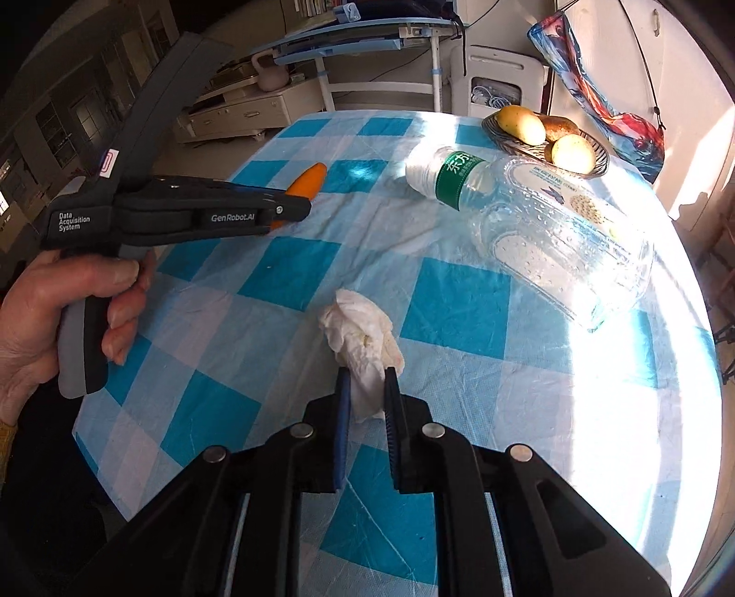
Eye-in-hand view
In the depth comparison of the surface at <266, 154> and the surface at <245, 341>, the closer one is the surface at <245, 341>.
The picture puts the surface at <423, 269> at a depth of 16.3 centimetres.
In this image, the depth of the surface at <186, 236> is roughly 10.1 centimetres.
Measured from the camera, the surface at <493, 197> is 11.8 centimetres away.
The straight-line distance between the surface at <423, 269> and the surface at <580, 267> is 8.9 centimetres.
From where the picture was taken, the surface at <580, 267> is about 10.0 centimetres away.
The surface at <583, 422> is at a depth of 9.9 centimetres.
